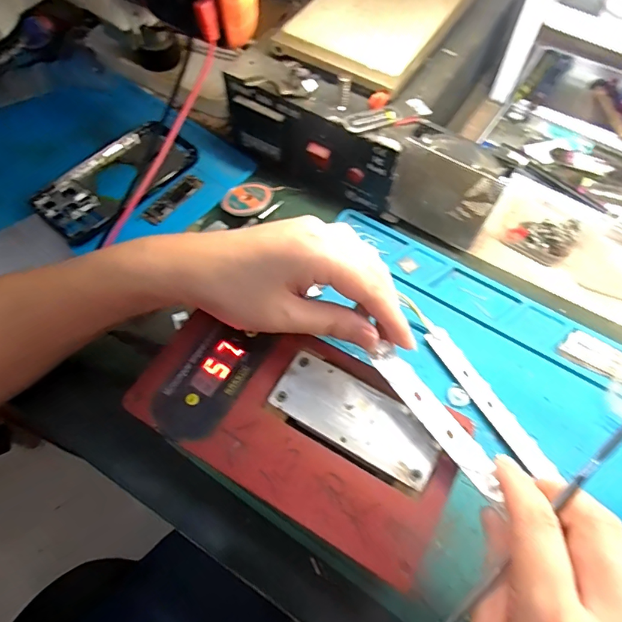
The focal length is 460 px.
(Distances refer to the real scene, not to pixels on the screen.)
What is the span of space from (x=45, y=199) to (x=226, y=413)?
27.7cm

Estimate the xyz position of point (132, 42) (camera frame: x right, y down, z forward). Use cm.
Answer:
(-15.9, -23.9, 41.1)

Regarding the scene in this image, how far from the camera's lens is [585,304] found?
0.385 meters

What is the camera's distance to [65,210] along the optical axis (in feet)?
1.334

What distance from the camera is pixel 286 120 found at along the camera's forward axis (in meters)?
0.373

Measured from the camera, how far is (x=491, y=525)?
0.236m

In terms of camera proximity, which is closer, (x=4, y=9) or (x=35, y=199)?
(x=4, y=9)

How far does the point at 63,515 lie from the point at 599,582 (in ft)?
3.532

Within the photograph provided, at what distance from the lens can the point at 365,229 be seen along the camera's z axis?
0.407m

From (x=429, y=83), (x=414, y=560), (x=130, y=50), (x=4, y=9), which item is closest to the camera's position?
(x=414, y=560)

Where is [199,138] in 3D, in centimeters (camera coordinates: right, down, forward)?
(-10.9, -16.9, 45.2)

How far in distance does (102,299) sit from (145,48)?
29.5 centimetres

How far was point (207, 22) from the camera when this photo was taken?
28.5 cm

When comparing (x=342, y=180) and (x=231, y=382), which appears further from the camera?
(x=342, y=180)

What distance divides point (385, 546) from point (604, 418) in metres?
0.189

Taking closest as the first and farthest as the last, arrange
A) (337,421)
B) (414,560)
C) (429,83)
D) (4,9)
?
1. (414,560)
2. (337,421)
3. (4,9)
4. (429,83)

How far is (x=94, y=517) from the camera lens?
0.999m

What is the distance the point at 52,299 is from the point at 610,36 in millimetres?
488

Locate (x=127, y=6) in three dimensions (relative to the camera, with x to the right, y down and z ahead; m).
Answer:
(-0.151, -0.250, 0.379)

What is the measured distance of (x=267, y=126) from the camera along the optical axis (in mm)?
391

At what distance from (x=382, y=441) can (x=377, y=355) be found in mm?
49

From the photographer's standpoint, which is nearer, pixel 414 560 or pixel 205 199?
pixel 414 560

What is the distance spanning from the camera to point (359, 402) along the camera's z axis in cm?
27.5
